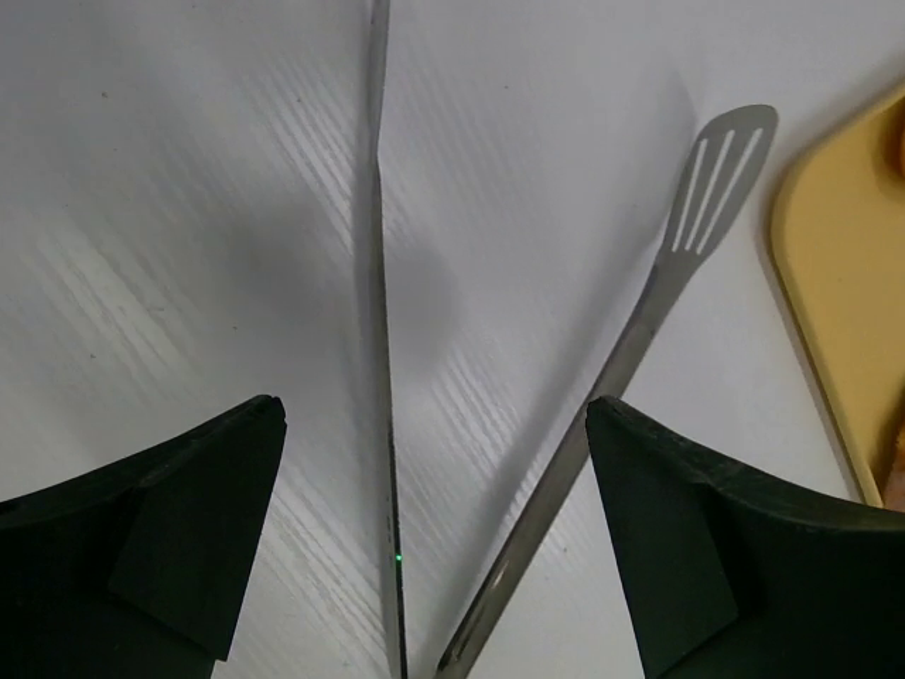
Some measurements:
Q1. How deep is the yellow tray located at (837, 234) relative to the fingertips, in the gripper's pointing direction? Roughly is fine. Reply in plain English.
A1. 4 in from the fingertips.

Q2. sideways move needed to align with the yellow tray? Roughly is fine. Reply in plain English.
A2. Maybe 7 in to the right.

